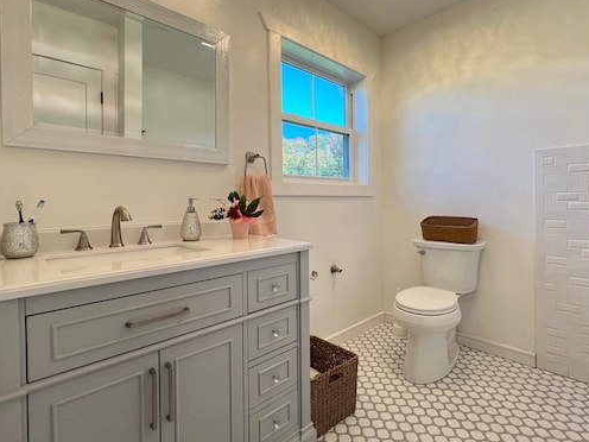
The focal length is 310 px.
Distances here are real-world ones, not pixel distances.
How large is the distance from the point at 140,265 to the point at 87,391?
0.32 meters

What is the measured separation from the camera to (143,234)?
138 centimetres

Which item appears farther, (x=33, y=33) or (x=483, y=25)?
(x=483, y=25)

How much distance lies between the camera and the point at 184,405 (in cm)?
100

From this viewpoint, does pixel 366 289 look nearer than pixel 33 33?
No

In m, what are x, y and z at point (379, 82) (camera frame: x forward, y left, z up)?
(2.50, -0.73, 1.18)

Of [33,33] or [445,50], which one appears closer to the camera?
[33,33]

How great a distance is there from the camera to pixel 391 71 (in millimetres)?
2449

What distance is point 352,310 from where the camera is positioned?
2.38m

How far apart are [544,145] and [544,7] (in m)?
0.84

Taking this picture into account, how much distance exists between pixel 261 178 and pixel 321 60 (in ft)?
3.45

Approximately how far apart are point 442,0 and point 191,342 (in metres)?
2.55

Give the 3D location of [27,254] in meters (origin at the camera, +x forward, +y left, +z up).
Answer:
(1.12, 0.88, -0.11)

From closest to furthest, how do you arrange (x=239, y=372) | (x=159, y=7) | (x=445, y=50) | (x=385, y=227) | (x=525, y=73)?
(x=239, y=372) → (x=159, y=7) → (x=525, y=73) → (x=445, y=50) → (x=385, y=227)

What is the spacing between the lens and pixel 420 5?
2.06 meters

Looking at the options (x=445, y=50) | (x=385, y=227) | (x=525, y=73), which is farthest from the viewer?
(x=385, y=227)

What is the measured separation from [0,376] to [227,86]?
54.7 inches

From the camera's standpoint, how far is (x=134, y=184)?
1.39 m

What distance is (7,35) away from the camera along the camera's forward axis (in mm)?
1110

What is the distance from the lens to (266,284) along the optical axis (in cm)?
118

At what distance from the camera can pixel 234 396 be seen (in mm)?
1109

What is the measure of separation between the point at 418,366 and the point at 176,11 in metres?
2.26

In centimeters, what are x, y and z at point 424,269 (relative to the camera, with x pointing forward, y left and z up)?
(215, -94, -34)
